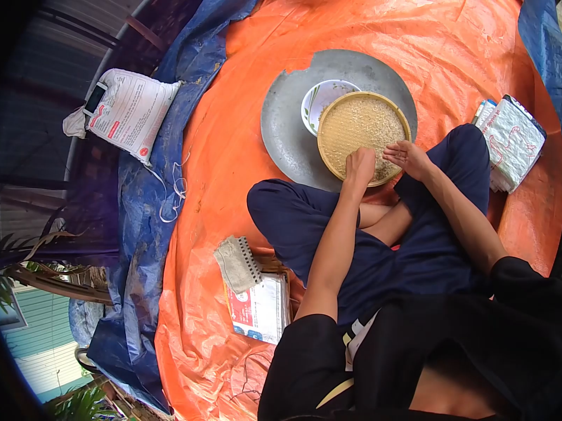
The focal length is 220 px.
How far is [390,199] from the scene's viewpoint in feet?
1.979

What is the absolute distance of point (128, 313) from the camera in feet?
2.539

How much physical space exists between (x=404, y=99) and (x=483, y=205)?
40.7 centimetres

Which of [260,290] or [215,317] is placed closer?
[260,290]

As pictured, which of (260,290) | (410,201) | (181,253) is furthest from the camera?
(181,253)

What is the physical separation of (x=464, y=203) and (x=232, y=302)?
2.455ft

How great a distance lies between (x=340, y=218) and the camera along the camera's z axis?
0.436m

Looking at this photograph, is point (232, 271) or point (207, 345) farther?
point (207, 345)

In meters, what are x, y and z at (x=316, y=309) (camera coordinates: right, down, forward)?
(0.051, 0.155, 0.308)

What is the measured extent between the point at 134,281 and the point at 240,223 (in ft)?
2.058

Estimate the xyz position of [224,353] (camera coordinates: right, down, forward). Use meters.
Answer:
(-0.278, 0.649, 0.807)

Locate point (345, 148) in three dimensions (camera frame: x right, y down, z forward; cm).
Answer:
(17.7, -17.2, 56.3)

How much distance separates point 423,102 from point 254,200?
0.612 metres

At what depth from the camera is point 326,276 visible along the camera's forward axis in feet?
1.264

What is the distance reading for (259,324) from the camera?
0.666 metres

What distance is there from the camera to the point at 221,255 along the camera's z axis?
717 mm

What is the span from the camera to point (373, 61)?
20.86 inches

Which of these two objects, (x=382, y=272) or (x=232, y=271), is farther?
(x=232, y=271)

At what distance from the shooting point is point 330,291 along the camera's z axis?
357 millimetres

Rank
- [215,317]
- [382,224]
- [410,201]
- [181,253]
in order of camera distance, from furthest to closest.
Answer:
[181,253], [215,317], [382,224], [410,201]

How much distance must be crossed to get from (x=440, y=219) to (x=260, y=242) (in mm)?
547

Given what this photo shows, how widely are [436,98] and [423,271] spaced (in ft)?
1.831

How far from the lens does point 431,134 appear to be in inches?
20.99
